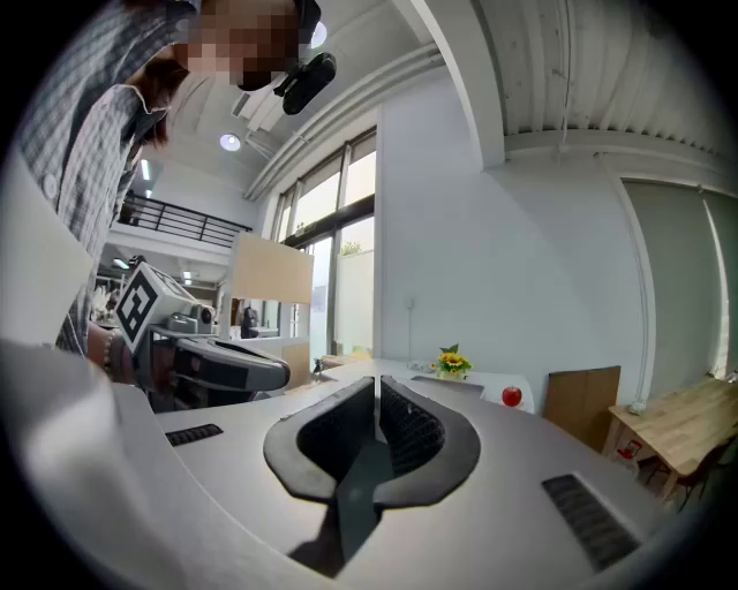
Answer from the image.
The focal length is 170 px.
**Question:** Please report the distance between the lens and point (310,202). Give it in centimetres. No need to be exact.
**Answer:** 330cm

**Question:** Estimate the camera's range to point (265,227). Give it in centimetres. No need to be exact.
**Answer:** 398cm

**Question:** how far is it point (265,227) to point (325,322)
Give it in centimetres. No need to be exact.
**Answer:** 340cm

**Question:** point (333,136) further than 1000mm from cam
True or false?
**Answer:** true

